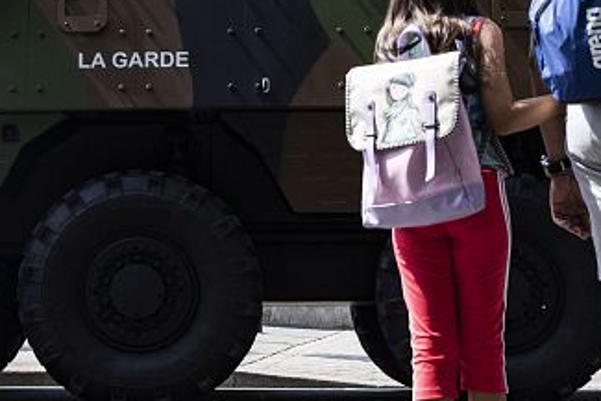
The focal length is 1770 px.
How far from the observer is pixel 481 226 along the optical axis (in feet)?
15.2

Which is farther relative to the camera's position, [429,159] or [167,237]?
[167,237]

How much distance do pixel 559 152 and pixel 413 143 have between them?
0.39 metres

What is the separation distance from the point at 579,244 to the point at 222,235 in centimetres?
162

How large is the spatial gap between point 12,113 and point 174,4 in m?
0.96

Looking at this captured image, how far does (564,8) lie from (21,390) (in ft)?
21.2

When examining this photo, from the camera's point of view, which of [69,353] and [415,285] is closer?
[415,285]

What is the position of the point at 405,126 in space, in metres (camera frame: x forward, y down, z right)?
(4.63, -0.19, 0.28)

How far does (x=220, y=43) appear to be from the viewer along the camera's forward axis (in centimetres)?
847

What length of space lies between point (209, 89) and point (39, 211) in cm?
117

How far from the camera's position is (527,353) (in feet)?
26.5

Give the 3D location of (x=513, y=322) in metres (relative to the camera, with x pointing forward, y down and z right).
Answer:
(8.07, 0.55, 0.96)

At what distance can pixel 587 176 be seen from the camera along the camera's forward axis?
416 centimetres

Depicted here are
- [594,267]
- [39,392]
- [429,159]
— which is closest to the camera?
[429,159]

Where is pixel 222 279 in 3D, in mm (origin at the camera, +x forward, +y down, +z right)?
(8124, 365, -357)

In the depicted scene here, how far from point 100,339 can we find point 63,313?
0.22 m

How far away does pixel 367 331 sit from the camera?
9091mm

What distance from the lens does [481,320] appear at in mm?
4625

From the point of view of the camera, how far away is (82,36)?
335 inches

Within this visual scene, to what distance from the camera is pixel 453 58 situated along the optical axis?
15.1 feet

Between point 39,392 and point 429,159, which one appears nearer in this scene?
point 429,159

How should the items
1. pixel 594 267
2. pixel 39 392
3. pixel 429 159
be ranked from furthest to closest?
1. pixel 39 392
2. pixel 594 267
3. pixel 429 159

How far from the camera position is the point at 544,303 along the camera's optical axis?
806 centimetres
